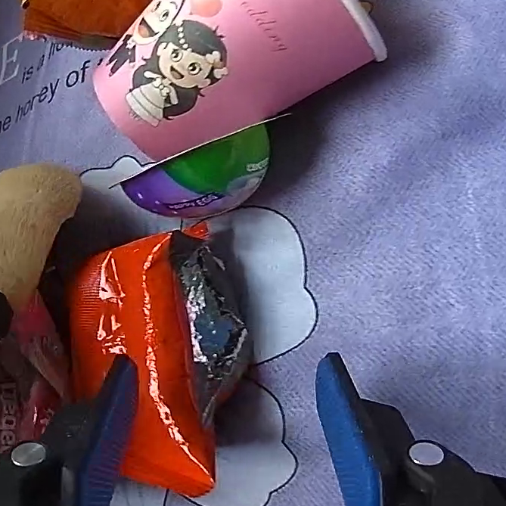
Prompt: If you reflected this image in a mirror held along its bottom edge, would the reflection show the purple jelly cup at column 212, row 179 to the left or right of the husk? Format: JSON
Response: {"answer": "right"}

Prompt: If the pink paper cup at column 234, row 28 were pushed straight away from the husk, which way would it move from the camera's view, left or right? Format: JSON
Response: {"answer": "right"}

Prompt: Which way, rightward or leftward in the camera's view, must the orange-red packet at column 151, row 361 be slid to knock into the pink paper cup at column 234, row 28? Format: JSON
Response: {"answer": "rightward"}

